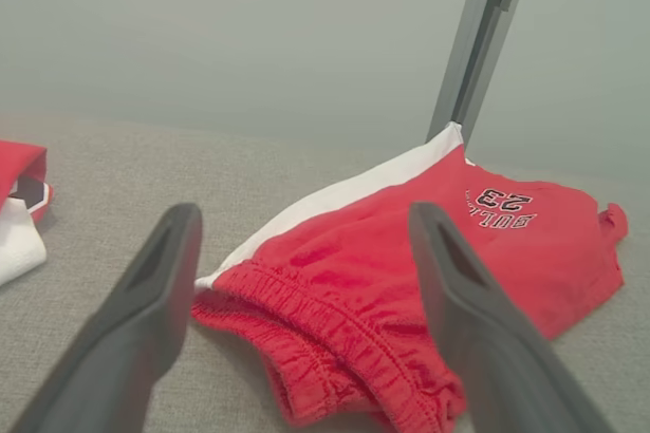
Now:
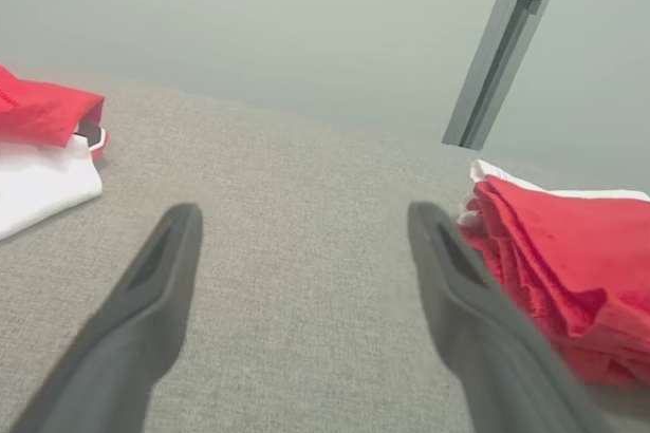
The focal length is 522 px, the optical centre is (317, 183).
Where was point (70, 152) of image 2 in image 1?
[6, 218]
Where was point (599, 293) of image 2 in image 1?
moved
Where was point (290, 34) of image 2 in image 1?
[256, 51]
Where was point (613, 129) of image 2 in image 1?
[596, 121]
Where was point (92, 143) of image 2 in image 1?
[32, 203]
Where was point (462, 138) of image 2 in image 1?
hidden
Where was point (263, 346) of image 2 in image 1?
[233, 430]
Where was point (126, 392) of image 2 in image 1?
on the gripper
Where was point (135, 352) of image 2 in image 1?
on the gripper
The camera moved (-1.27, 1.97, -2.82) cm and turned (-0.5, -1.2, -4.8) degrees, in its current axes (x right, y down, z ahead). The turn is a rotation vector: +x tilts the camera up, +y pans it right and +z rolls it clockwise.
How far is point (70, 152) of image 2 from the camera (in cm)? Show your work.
Same point in image 1: (6, 218)
Lens distortion: small
Corrected for the turn = (6, 218) rotated by (0.5, 1.2, 4.8) degrees = (19, 188)
Parallax in x = 19 − 70 = -51 px
Pixels from centre = 19 − 317 = -298 px
Depth = (focal length × move right − pixels from centre × move ahead) / parallax = (522 × (-1.27) − (-298) × (-2.82)) / (-51) = (-662.94 − 840.36) / (-51) = -1503.3 / (-51) = 29.5 cm
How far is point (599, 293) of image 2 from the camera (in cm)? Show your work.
Same point in image 1: it moved, so can't triangulate
Depth ≈ 22.9 cm
